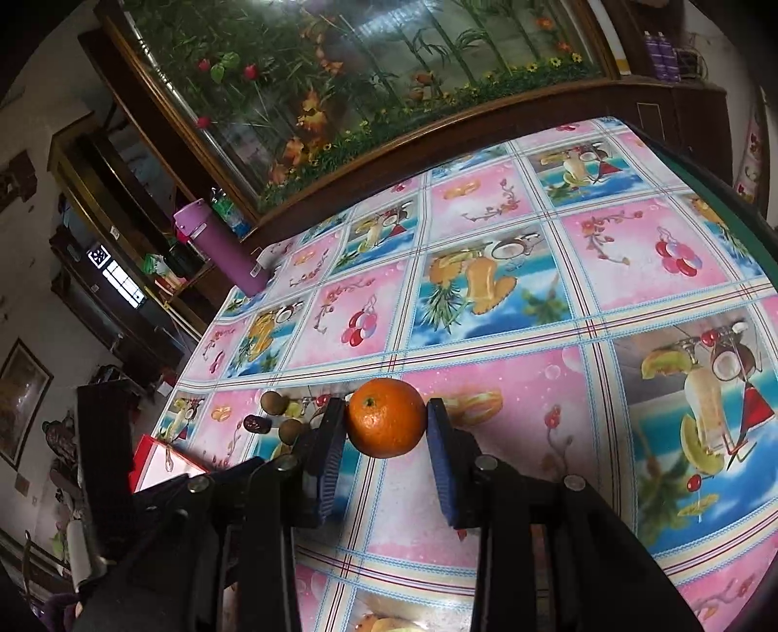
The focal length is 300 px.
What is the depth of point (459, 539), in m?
0.121
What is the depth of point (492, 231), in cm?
27.6
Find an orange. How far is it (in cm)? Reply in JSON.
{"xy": [387, 411], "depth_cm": 10.6}
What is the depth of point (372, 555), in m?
0.134
